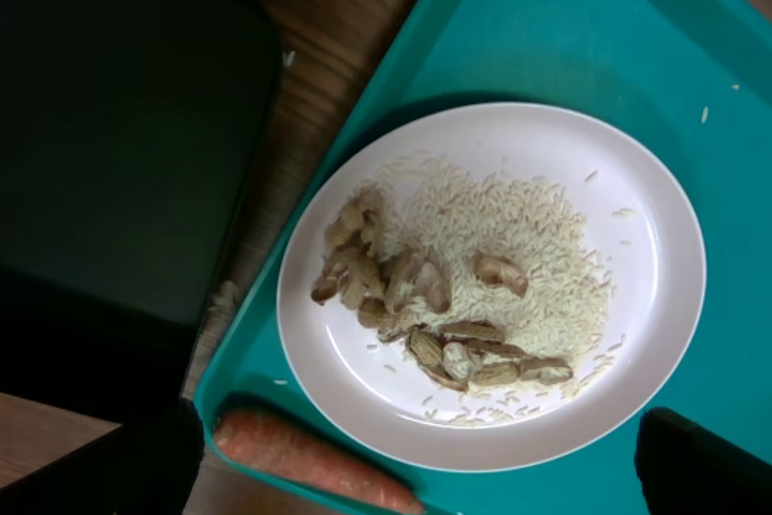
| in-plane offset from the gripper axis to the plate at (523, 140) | right by 0.041 meters and up by 0.031 meters |
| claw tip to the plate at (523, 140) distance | 0.130 meters |
